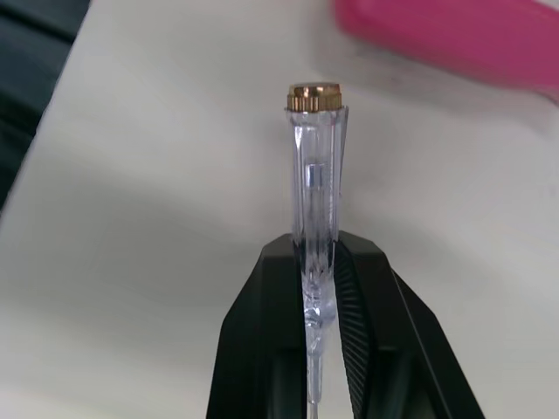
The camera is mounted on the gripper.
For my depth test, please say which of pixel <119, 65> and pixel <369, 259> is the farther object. I think pixel <119, 65>.
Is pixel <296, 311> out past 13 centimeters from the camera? no
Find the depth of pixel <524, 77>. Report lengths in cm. It's 9.2 centimeters away.
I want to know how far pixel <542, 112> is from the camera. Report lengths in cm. Its depth is about 11.3 centimeters.
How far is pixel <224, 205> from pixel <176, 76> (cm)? About 4.1 centimeters.
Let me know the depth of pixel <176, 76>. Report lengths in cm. Estimated at 9.9 centimeters.
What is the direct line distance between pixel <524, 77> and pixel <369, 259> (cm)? About 6.9 centimeters.
